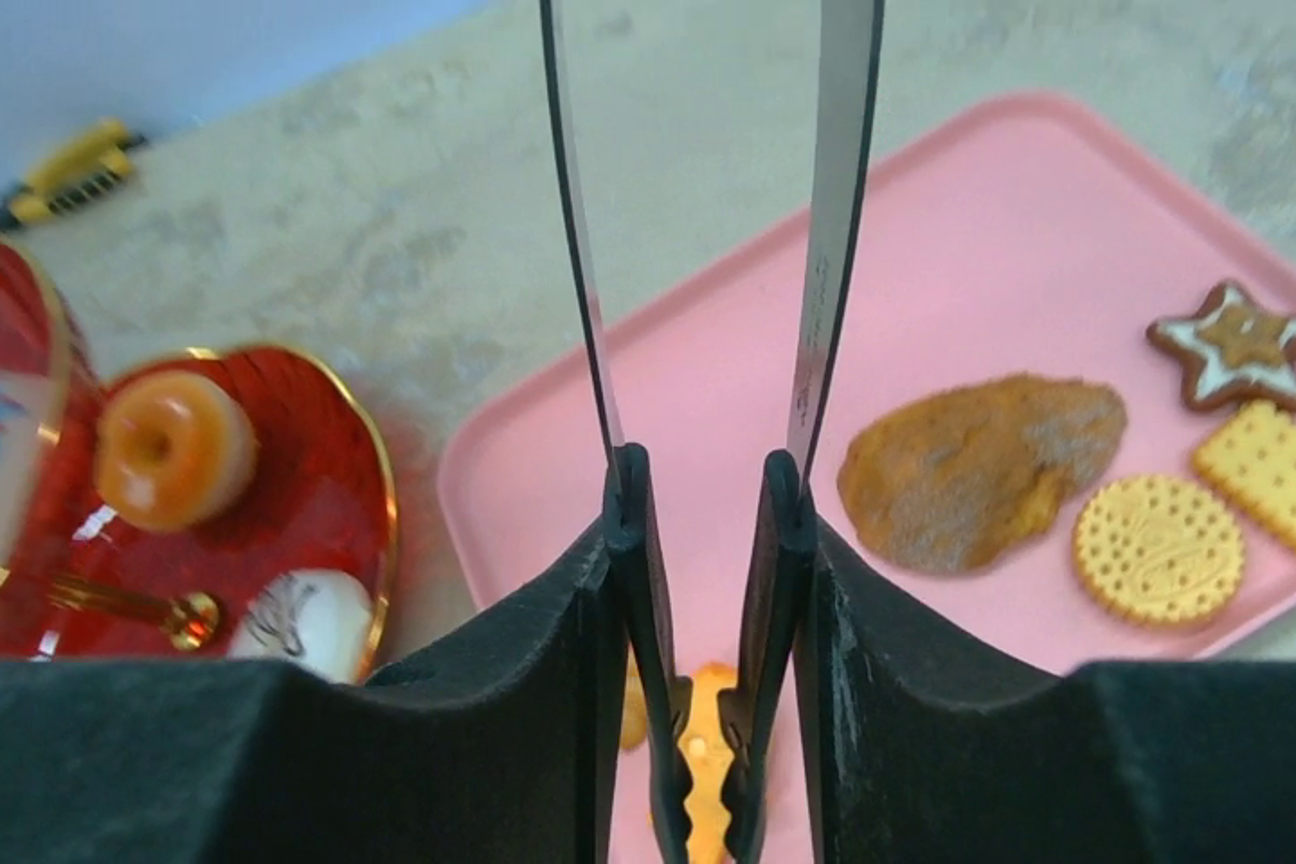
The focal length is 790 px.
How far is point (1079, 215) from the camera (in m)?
0.304
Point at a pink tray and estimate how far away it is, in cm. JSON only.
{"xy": [1039, 242], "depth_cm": 30.4}
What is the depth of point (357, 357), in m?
0.382
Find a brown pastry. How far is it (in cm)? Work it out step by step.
Pixel: (965, 467)
Edges: (852, 522), (1125, 413)
Apparent span = sqrt((1125 - 852)^2 + (522 - 413)^2) = 294 px
True span ≈ 9.8 cm
Distance = focal length * true span / apparent span = 790 * 9.8 / 294 = 26.3 cm
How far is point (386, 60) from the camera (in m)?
0.485
